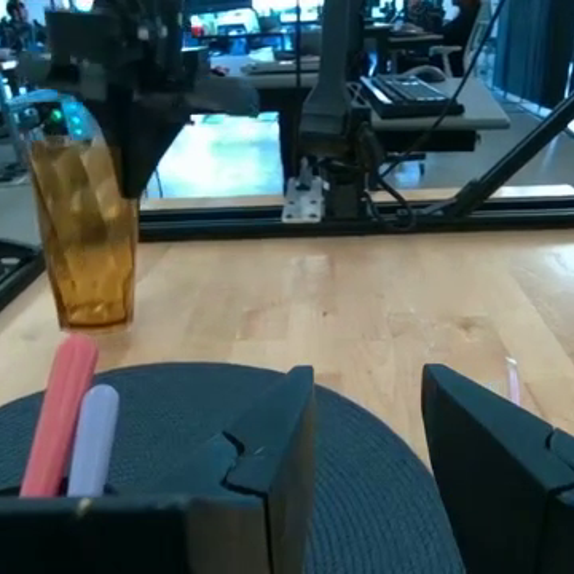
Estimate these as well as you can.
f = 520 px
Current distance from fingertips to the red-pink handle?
About 0.185 metres
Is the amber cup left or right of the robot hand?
Left
